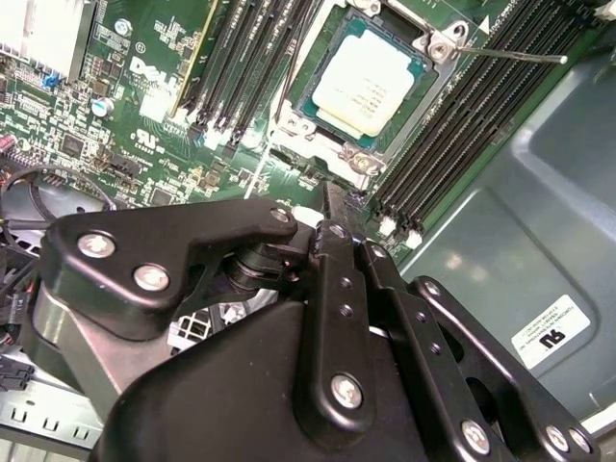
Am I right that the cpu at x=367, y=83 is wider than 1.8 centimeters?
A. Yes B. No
A
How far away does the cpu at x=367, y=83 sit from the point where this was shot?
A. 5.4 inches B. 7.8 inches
B
